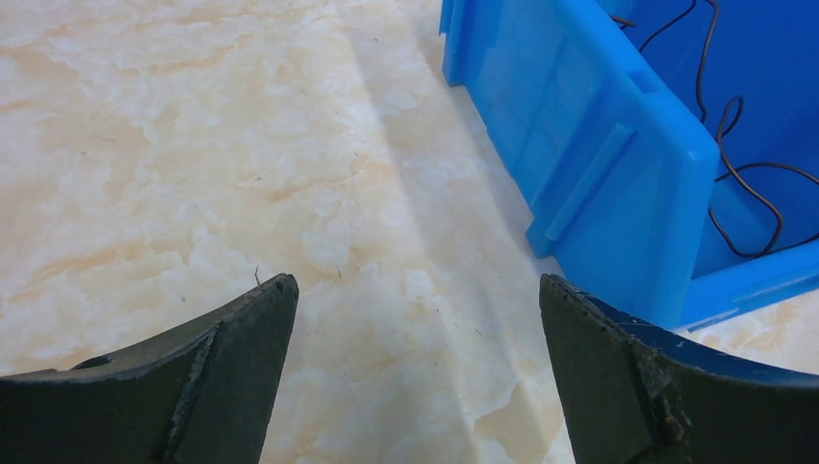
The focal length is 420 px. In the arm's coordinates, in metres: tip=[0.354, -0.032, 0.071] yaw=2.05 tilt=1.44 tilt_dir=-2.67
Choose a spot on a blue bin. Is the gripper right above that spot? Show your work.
Blue bin: pixel (604, 142)
Where the gripper would land: (413, 339)
Offset right in the picture ≈ 0.067 m
Offset up in the picture ≈ 0.043 m
Picture right, in the arm's axes = (cos(yaw), sin(yaw)) = (cos(2.05), sin(2.05)) = (-0.461, 0.887)
Picture up, in the arm's axes = (-sin(yaw), cos(yaw)) = (-0.887, -0.461)
Move = offset right · picture right + offset up · picture up = 0.067 · (-0.461, 0.887) + 0.043 · (-0.887, -0.461) = (-0.069, 0.040) m
Goal = tip + move = (0.354, -0.032) + (-0.069, 0.040) = (0.285, 0.008) m
Distance to move = √((-0.069)² + 0.040²) = 0.080 m
Lined up (within 0.02 m)? 0.080 ≥ 0.02, so no
